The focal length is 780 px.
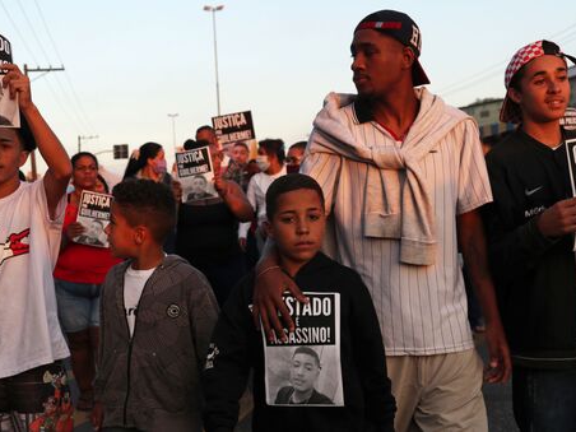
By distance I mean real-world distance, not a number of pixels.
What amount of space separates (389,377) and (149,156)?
5.06 metres

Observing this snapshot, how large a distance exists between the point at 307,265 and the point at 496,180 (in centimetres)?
86

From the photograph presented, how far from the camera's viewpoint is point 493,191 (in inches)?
121

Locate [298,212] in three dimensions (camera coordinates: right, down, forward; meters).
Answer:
(0.04, -0.01, 2.76)

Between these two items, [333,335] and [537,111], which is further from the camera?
[537,111]

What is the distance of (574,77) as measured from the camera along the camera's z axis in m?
63.5

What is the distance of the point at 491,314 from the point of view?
2.98 meters

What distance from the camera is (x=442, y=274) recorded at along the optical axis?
112 inches

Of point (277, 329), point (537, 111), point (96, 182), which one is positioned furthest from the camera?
point (96, 182)

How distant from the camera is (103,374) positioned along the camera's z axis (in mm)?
3258

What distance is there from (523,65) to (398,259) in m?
1.01

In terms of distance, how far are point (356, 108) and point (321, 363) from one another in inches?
40.0

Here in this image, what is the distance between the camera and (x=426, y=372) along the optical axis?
2.82 metres

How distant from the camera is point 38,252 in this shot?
358 cm

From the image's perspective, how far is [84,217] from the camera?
5798mm

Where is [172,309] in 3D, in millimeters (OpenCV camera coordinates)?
(-483, 390, 3257)

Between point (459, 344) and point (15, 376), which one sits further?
point (15, 376)

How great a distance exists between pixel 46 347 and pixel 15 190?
2.52 feet

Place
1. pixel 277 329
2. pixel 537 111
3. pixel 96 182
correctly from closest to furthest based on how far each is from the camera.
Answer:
pixel 277 329 < pixel 537 111 < pixel 96 182

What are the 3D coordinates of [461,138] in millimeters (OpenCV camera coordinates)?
(655, -293, 2975)

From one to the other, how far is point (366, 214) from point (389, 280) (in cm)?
25

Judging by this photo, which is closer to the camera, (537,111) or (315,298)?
(315,298)

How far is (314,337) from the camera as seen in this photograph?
264 centimetres
